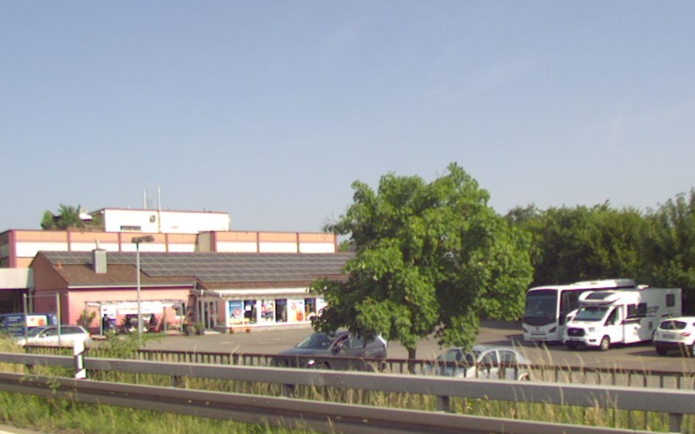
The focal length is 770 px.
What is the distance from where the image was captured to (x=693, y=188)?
42.2m

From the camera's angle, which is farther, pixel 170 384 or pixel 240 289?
pixel 240 289

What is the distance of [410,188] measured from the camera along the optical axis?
61.4ft

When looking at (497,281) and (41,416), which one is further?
(497,281)

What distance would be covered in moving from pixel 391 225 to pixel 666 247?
27912 millimetres

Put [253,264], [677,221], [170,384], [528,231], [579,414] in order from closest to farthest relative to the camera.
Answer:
1. [579,414]
2. [170,384]
3. [528,231]
4. [677,221]
5. [253,264]

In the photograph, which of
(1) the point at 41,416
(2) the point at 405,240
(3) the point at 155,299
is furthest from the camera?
(3) the point at 155,299

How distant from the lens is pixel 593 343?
3522cm

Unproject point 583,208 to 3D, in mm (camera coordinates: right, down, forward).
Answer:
(16730, -557, 55053)

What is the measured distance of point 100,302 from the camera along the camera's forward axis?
2111 inches

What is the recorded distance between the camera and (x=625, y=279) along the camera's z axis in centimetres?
4393

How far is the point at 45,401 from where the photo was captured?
11.0 metres

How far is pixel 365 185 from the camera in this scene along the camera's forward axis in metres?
18.6

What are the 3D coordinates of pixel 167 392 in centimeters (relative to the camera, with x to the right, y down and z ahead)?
(-208, 197, 872)

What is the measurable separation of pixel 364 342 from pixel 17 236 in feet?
208

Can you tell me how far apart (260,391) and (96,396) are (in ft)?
7.77

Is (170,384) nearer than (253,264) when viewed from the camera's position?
Yes

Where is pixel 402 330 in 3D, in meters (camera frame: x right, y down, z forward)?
(1.15, 2.30, 15.87)

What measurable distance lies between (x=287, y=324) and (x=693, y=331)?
31.0 meters

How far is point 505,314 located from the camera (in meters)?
18.1

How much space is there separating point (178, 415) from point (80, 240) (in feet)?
242

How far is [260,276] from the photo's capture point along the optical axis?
6187cm

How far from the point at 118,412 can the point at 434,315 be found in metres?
8.16
